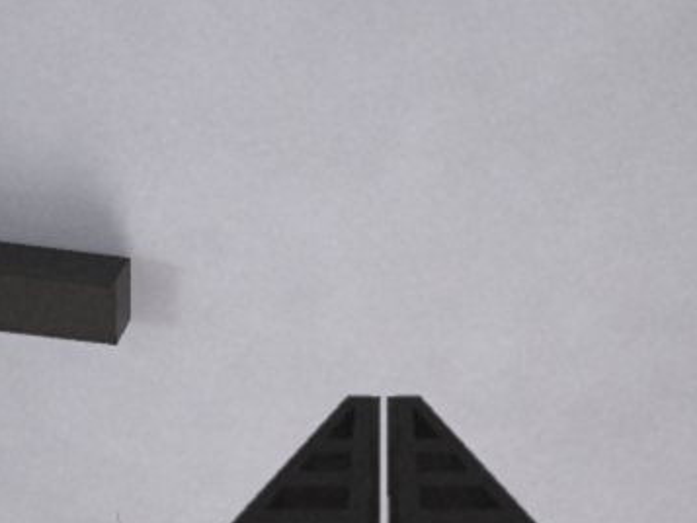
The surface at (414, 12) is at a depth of 184 mm.
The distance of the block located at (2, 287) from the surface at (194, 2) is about 102 mm.
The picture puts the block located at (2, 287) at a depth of 216 mm.
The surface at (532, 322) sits 236 mm from the camera.
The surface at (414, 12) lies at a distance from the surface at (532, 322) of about 110 mm.
